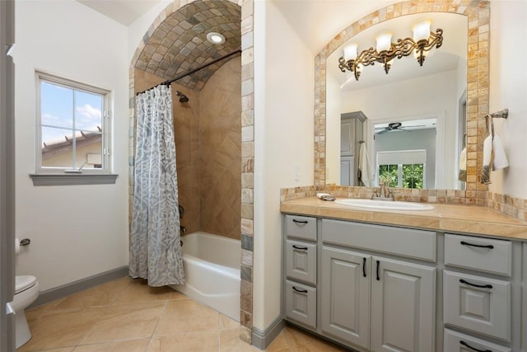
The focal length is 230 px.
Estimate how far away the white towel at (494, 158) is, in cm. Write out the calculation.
Opposite edges: (491, 134), (488, 184)
Physical size ~ 27.2 cm
Size in pixels = sqrt((491 - 488)**2 + (184 - 134)**2) = 50 px
Depth = focal length * physical size / size in pixels = 230 * 27.2 / 50 = 125.1 cm
